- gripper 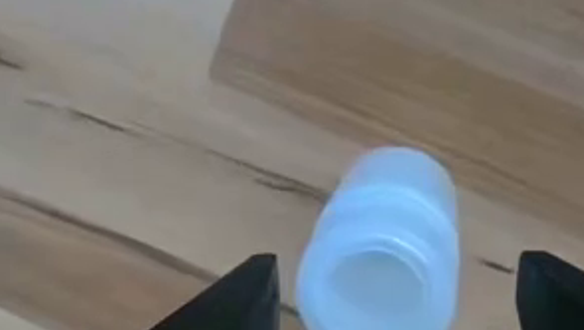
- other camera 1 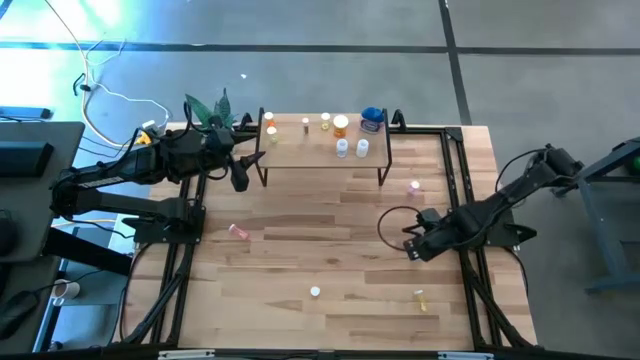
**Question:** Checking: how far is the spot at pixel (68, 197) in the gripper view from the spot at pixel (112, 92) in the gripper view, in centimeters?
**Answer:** 3.8 centimetres

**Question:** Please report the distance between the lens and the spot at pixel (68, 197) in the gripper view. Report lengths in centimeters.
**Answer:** 20.5 centimetres

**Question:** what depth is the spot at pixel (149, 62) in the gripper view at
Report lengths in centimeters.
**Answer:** 18.8 centimetres

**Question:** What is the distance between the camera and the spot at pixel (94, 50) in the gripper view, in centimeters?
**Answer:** 19.0 centimetres

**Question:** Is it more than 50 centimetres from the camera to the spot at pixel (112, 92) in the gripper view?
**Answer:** No

